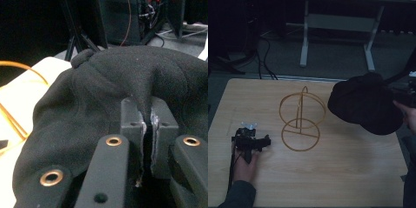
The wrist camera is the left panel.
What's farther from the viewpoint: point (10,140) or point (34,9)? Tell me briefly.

Measured from the camera, the farther of point (10,140) and point (34,9) is point (34,9).

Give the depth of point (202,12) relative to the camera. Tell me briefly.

Point (202,12) has a depth from the camera of 1.83 meters.

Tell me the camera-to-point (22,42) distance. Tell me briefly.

The z-distance from the camera to point (22,42) is 1.35 meters.

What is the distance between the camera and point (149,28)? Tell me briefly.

The distance between the lens and point (149,28) is 1.87 meters.

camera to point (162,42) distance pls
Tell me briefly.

The camera sees point (162,42) at a depth of 1.87 meters.

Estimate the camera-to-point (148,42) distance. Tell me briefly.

In this image, the depth of point (148,42) is roughly 1.91 meters.

